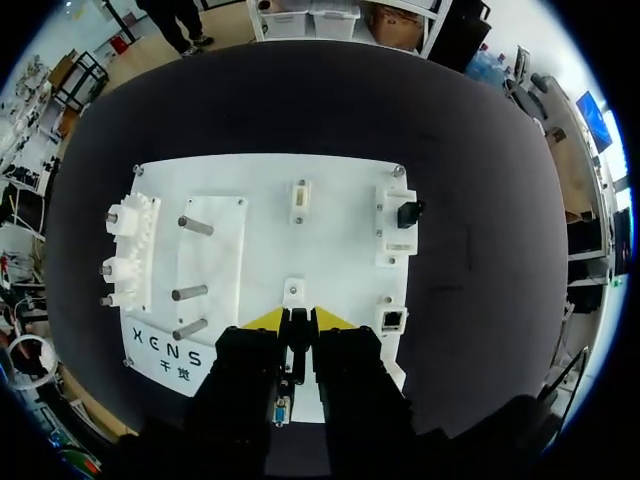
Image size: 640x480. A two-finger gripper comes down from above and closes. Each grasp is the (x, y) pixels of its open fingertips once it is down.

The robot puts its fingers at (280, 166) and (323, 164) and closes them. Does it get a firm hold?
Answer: No

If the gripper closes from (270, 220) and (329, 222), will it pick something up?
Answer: No

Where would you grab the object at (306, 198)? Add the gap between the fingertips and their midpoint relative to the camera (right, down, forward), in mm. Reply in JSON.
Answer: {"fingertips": [[278, 203], [323, 203]], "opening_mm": 37, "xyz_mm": [-6, -24, 169]}

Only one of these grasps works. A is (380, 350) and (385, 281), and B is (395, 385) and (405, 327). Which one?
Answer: A

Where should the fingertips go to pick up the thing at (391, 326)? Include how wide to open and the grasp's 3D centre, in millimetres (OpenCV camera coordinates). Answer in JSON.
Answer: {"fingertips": [[361, 317], [411, 313]], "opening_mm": 44, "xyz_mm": [63, 66, 153]}

